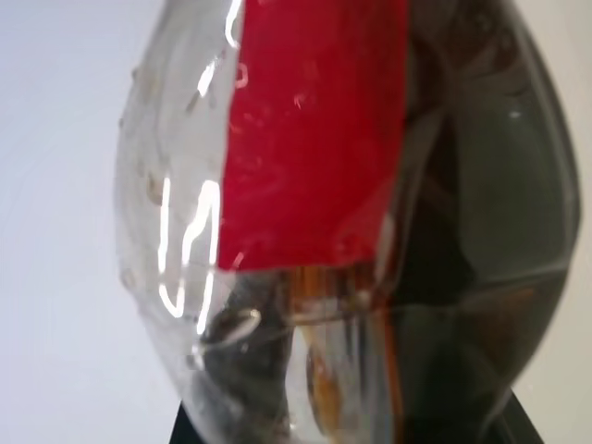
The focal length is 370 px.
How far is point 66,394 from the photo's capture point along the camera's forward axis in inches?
13.21

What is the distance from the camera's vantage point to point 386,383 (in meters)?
0.069

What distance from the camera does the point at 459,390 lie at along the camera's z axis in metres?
0.067

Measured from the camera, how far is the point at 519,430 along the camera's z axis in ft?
0.203

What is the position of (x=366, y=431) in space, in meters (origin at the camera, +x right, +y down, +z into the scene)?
(0.014, 0.040, 0.069)

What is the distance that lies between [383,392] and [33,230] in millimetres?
360

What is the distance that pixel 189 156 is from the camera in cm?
19.8

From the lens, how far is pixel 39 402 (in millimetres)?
336

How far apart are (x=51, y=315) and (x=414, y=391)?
363 mm

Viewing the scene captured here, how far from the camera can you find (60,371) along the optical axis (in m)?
0.334

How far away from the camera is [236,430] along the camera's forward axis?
7.4 cm

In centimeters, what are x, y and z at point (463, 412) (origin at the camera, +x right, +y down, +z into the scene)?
(3.0, 3.3, 6.3)

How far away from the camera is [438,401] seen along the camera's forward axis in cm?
6.5

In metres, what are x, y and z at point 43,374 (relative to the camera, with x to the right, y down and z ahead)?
(-0.234, 0.140, 0.334)
